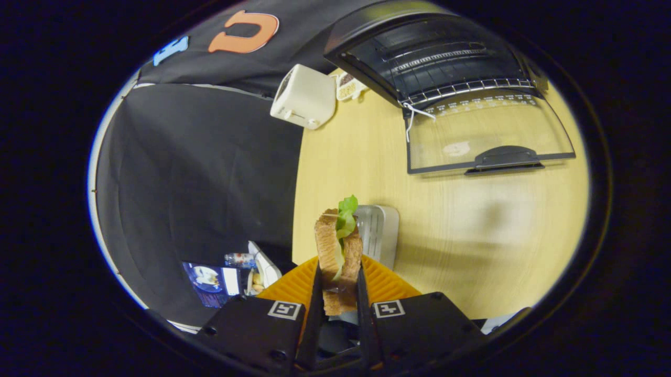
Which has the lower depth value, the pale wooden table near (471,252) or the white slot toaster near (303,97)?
The pale wooden table is the nearer one.
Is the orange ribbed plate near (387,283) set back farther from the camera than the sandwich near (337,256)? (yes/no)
no
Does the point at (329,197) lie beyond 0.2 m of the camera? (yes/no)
yes
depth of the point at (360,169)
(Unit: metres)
Somewhere near 0.348 m.
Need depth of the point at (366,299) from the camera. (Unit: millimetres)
Roughly 76 mm from the viewpoint.
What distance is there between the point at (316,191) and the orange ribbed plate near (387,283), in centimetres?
About 38.9 cm, straight-line.
